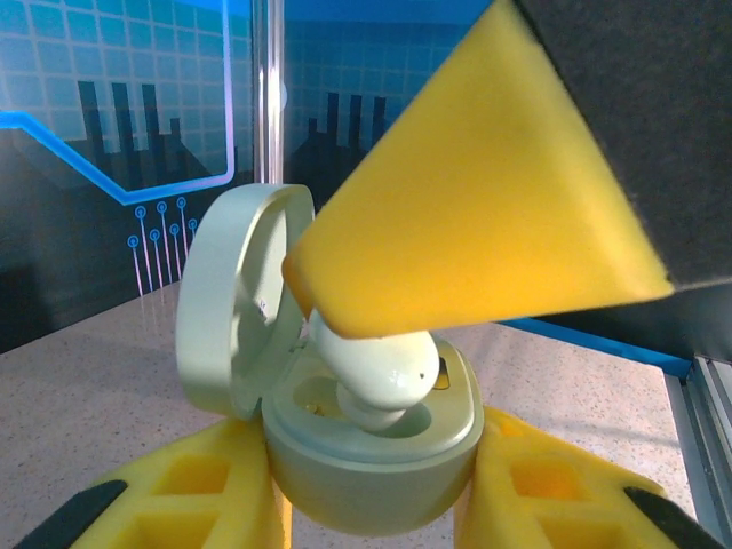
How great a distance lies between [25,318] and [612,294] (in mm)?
653

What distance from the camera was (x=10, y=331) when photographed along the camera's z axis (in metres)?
0.518

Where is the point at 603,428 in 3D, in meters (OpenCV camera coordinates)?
(0.250, 0.163, 0.465)

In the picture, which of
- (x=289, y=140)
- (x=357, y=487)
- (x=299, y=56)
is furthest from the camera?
(x=289, y=140)

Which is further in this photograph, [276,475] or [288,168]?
[288,168]

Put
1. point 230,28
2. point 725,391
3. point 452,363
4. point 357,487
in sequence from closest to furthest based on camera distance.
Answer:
point 357,487 → point 452,363 → point 725,391 → point 230,28

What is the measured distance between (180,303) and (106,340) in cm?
57.9

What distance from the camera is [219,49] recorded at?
2.260ft

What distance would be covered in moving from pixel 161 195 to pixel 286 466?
0.678 meters

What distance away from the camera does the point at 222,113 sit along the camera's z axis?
0.727 m

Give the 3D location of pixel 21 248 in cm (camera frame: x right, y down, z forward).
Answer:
(-39.7, -2.9, 50.7)

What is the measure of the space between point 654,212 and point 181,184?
731 mm

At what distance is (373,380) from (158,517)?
3.2 cm

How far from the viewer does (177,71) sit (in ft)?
2.087

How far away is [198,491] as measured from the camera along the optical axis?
0.227 feet

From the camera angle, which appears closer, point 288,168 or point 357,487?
point 357,487

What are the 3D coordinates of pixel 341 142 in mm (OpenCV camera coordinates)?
(-42, -227, 769)

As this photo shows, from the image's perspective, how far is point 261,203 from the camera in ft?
0.231

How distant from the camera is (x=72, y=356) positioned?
513mm

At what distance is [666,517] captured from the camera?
0.055 meters

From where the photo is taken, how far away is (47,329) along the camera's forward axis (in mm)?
556

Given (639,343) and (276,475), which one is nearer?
(276,475)

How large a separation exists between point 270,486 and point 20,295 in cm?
59.6
